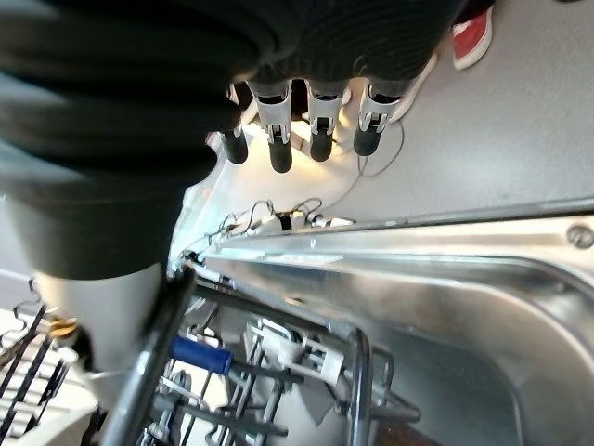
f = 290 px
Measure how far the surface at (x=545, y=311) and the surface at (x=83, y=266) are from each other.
About 10.9 cm apart.
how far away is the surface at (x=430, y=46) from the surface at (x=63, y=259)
Estimated: 10.4 cm.
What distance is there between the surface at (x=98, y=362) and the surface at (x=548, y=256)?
roughly 14.1 cm
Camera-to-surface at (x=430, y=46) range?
Maybe 7.6 cm.
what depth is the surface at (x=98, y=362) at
The camera is 10.5 cm from the surface at (x=98, y=362).
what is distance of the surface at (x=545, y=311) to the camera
It's roughly 6.9 cm from the lens.
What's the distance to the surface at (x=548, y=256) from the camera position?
I'd estimate 7.3 cm.
